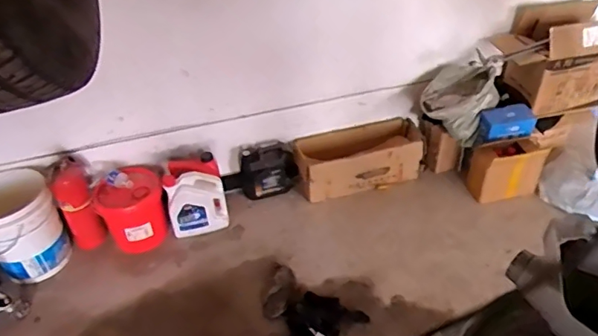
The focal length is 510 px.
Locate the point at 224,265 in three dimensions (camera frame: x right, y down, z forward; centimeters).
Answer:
(-29.4, 38.6, 200.0)

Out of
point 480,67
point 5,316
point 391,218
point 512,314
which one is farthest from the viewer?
point 391,218

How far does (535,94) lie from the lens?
2.147 meters

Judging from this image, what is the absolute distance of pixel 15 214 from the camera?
1.729 meters

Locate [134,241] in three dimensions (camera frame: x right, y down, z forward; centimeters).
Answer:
(-65.6, 29.6, 202.5)

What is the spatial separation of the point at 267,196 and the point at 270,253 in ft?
1.038

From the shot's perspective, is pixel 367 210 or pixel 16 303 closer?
pixel 16 303

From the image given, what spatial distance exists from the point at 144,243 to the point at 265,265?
20.02 inches

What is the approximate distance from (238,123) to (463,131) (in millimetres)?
960

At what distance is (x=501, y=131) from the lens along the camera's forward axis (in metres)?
2.221

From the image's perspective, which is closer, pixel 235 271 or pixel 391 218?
pixel 235 271

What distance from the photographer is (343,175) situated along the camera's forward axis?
7.123 feet

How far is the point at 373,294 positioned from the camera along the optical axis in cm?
194.2

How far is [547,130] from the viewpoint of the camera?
2271mm

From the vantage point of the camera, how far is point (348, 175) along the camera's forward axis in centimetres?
218.7

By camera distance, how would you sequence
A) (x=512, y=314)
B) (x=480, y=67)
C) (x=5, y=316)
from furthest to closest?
(x=480, y=67) → (x=5, y=316) → (x=512, y=314)

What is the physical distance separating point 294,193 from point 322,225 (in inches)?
7.44

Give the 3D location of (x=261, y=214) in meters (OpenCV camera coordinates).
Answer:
(-0.160, 0.199, 2.178)

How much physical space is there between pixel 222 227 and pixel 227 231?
0.128 feet

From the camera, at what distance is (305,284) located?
2009 millimetres

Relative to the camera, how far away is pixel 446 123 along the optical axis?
2244 millimetres

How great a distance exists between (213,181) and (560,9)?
1664 mm

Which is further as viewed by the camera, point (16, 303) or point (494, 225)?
point (494, 225)
